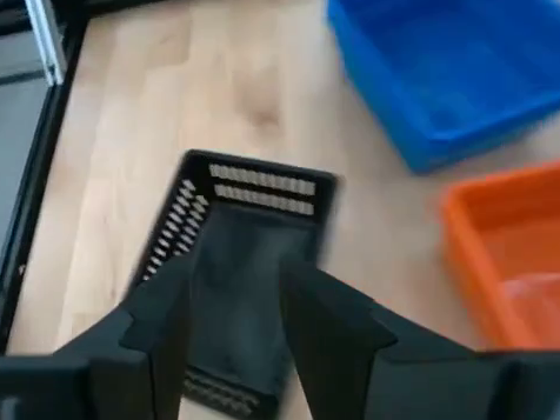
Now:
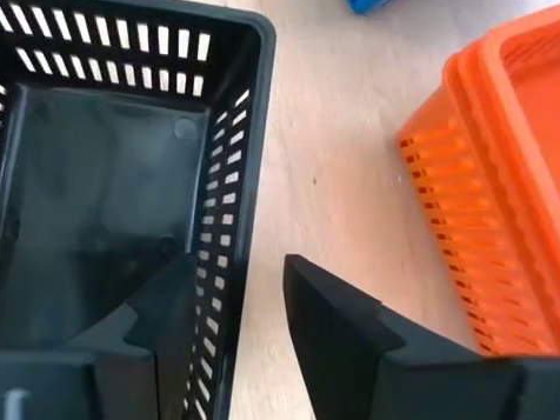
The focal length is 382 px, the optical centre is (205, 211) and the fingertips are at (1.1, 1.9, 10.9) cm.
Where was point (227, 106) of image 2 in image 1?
[321, 220]
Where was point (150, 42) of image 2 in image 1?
[285, 185]
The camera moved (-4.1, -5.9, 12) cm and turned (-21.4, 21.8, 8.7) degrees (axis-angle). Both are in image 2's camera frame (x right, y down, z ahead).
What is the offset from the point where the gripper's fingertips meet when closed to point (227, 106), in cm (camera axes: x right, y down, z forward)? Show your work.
Match in image 1: (321, 220)
Lens distortion: small
With the camera's turn undone = (321, 220) rotated by (21.4, -21.8, -8.7) degrees = (162, 66)
Disparity in x = 162 - 227 = -65 px
Pixels from centre = 162 - 205 = -43 px
Depth = (focal length · move right - pixels from centre · move ahead) / disparity = (382 · (-4.1) - (-43) · 12) / (-65) = (-1566.2 - (-516)) / (-65) = -1050.2 / (-65) = 16.2 cm
Right of the camera = (x - centre x) · depth / focal length = (227 - 205) · 16.2 / 382 = 0.9 cm
Down from the camera = (y - centre y) · depth / focal length = (106 - 211) · 16.2 / 382 = -4.5 cm
Offset = (right, down, depth) - fingertips = (0.9, -4.5, 16.2) - (1.1, 1.9, 10.9) = (-0.2, -6.4, 5.3) cm
Would the fingertips close on that exact spot? no
